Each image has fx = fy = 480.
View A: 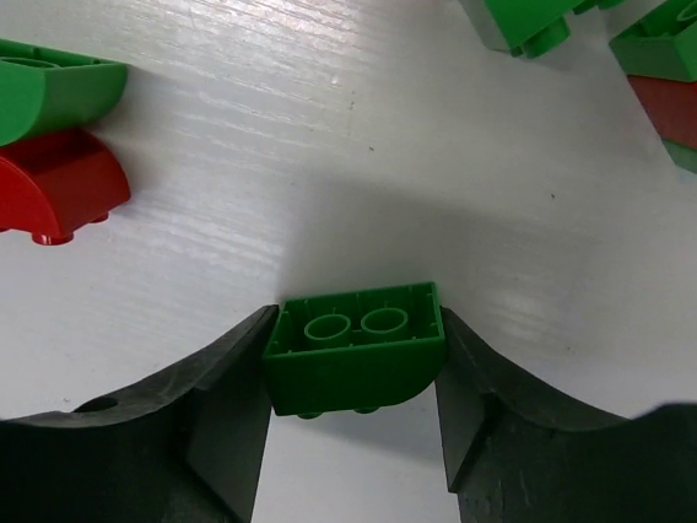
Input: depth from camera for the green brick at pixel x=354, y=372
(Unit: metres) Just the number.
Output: 0.122
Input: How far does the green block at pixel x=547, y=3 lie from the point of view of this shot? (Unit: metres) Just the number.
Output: 0.085
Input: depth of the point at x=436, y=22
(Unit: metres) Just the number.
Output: 0.116
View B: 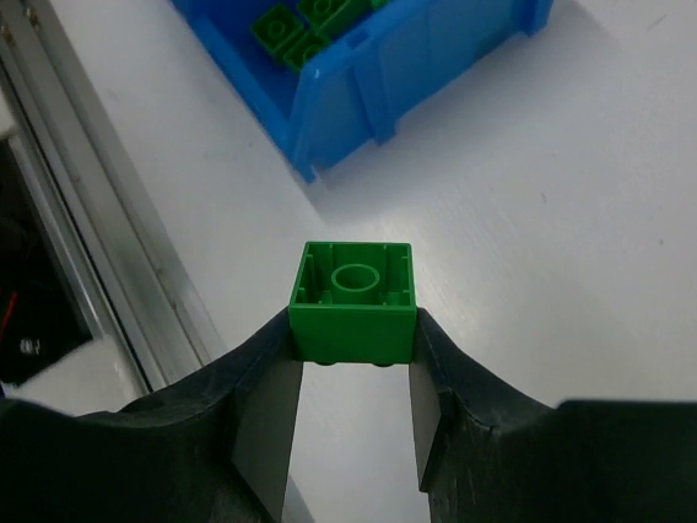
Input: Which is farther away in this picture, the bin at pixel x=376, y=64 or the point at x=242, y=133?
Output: point at x=242, y=133
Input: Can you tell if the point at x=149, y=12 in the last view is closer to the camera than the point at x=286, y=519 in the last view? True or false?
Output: False.
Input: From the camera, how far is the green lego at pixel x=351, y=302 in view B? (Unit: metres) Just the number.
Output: 0.134
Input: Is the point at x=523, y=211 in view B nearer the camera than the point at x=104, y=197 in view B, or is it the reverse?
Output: point at x=523, y=211 in view B
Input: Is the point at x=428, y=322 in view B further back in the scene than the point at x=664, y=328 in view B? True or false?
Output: False.
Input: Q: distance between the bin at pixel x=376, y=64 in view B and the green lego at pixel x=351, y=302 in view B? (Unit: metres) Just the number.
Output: 0.179
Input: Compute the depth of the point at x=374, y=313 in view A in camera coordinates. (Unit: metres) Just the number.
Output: 0.134
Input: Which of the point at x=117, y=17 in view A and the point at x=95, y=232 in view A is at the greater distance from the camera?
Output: point at x=95, y=232 in view A
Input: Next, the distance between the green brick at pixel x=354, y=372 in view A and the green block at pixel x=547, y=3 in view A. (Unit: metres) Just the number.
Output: 0.091
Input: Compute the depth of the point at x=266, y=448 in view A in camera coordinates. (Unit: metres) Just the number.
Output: 0.180
